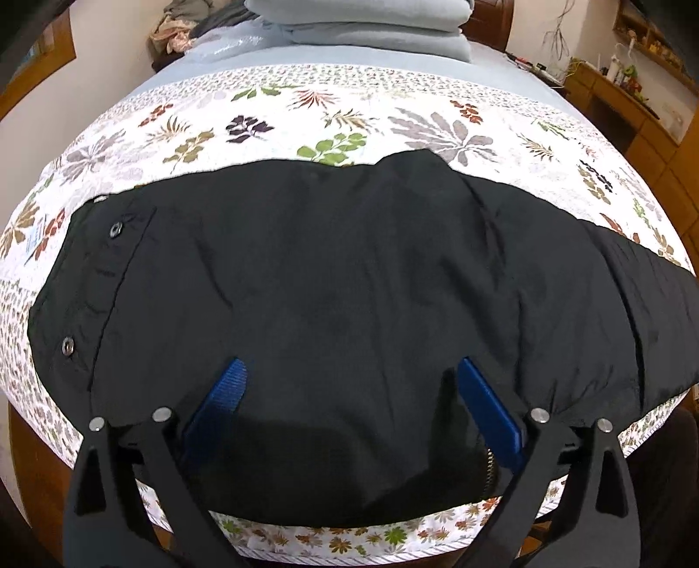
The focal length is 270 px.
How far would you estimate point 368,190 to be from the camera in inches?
6.43

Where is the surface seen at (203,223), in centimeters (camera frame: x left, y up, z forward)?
(9.7, 4.2, 15.4)

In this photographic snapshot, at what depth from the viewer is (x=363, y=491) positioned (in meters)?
0.088

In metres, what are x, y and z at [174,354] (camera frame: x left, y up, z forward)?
(0.089, -0.034, 0.110)

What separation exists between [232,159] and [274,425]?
0.258 meters

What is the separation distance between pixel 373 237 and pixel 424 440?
10.9 cm

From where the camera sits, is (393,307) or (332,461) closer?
(332,461)

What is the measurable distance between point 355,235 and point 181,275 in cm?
10.6

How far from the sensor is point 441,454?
0.097m

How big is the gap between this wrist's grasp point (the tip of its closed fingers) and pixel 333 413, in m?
0.032

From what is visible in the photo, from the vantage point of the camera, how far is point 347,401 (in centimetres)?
10.8

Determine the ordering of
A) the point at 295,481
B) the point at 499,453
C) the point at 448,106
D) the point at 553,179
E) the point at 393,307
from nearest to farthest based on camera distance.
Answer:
the point at 499,453 < the point at 295,481 < the point at 393,307 < the point at 553,179 < the point at 448,106

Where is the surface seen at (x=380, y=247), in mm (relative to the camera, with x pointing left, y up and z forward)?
(-16, 22, 147)

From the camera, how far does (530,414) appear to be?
6.1 centimetres

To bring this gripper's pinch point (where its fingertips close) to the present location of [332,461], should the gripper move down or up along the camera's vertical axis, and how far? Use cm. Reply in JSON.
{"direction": "down", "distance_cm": 3.8}

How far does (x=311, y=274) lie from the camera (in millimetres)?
140

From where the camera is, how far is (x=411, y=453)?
3.86 inches

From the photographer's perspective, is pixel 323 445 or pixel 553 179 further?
pixel 553 179

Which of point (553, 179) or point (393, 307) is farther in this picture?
point (553, 179)

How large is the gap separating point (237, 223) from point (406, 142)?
0.239 meters

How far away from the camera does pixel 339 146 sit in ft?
0.874

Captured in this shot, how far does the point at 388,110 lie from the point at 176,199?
0.334 m

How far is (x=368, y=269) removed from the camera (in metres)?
0.142

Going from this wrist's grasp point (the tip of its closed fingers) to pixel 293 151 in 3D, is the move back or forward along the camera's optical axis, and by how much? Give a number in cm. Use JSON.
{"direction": "forward", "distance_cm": 12.4}

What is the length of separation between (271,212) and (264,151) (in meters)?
0.148

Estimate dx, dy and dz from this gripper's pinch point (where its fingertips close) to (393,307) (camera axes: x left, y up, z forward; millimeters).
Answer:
(-21, 25, 2)

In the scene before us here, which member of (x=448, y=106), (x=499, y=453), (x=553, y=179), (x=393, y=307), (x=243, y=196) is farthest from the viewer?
(x=448, y=106)
